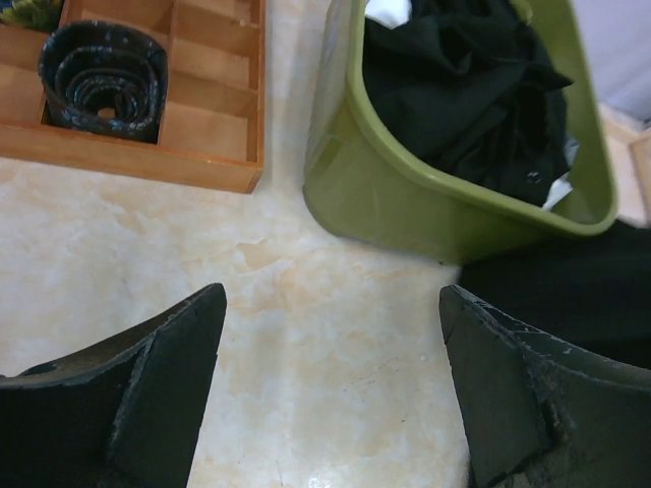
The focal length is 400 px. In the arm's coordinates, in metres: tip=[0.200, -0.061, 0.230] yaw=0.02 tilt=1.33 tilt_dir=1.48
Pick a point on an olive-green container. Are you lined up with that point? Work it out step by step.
Olive-green container: pixel (369, 192)
Where the gripper would land, going straight down: (228, 367)
Offset right in the picture ~ 0.079 m
Offset up in the picture ~ 0.126 m
Picture right, in the arm's axes = (cos(yaw), sin(yaw)) = (cos(0.02), sin(0.02)) = (1.000, 0.020)
Picture up, in the arm's axes = (-sin(yaw), cos(yaw)) = (-0.020, 1.000)
Move = offset right * picture right + offset up * picture up = 0.079 * (1.000, 0.020) + 0.126 * (-0.020, 1.000) = (0.076, 0.128) m
New position = tip + move = (0.200, -0.061) + (0.076, 0.128) = (0.276, 0.067) m
Distance to move = sqrt(0.076**2 + 0.128**2) = 0.149 m
Lined up (within 0.02 m)? 0.149 >= 0.02, so no
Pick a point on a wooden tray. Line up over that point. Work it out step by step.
Wooden tray: pixel (211, 136)
Where the gripper would land, going straight down: (228, 367)
Offset right in the picture ~ -0.044 m
Offset up in the picture ~ 0.219 m
Picture right, in the arm's axes = (cos(yaw), sin(yaw)) = (cos(0.02), sin(0.02)) = (1.000, 0.020)
Picture up, in the arm's axes = (-sin(yaw), cos(yaw)) = (-0.020, 1.000)
Move = offset right * picture right + offset up * picture up = -0.044 * (1.000, 0.020) + 0.219 * (-0.020, 1.000) = (-0.048, 0.218) m
New position = tip + move = (0.200, -0.061) + (-0.048, 0.218) = (0.152, 0.157) m
Distance to move = sqrt((-0.048)**2 + 0.218**2) = 0.223 m
Lined up before the move (within 0.02 m)? 0.223 >= 0.02, so no
